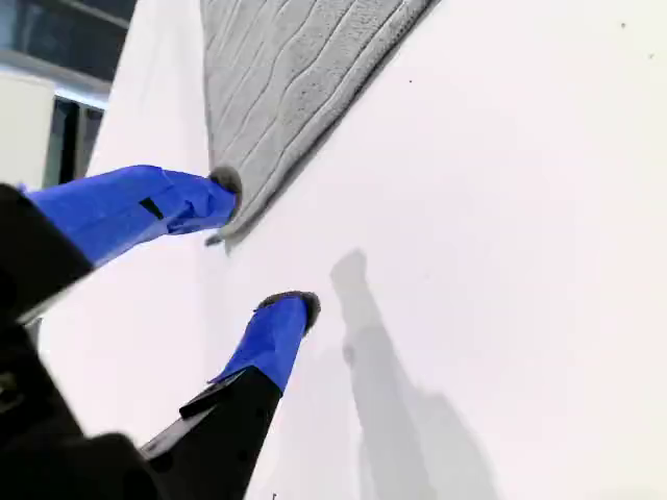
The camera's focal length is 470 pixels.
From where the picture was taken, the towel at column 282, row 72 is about 218 mm away.
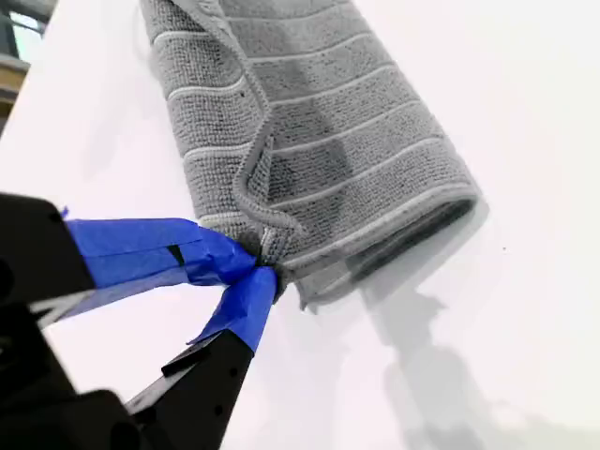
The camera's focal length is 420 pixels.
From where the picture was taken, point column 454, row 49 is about 209 mm away.
